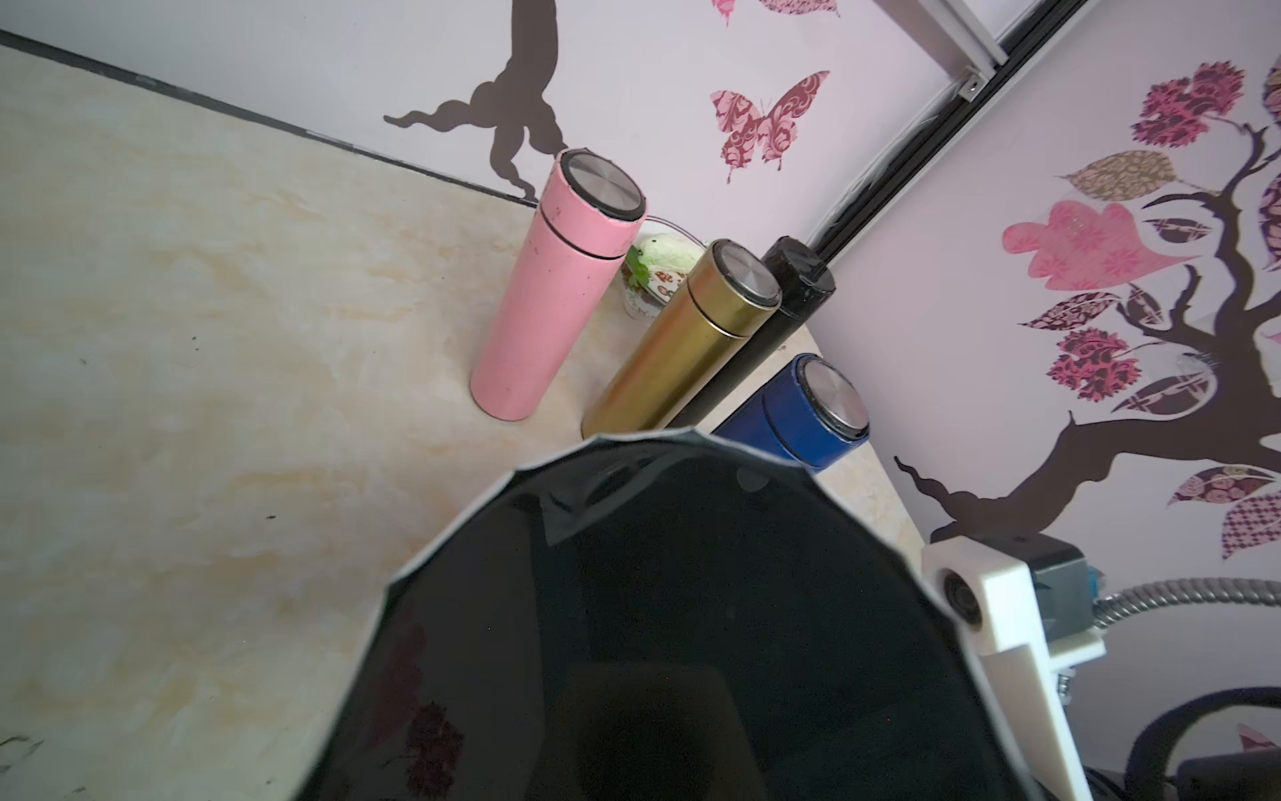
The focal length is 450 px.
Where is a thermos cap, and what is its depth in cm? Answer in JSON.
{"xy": [731, 285], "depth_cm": 29.0}
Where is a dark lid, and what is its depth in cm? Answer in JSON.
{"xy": [802, 274], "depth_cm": 35.3}
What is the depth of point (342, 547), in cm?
29.2
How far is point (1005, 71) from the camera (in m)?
0.659
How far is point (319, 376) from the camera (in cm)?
34.2
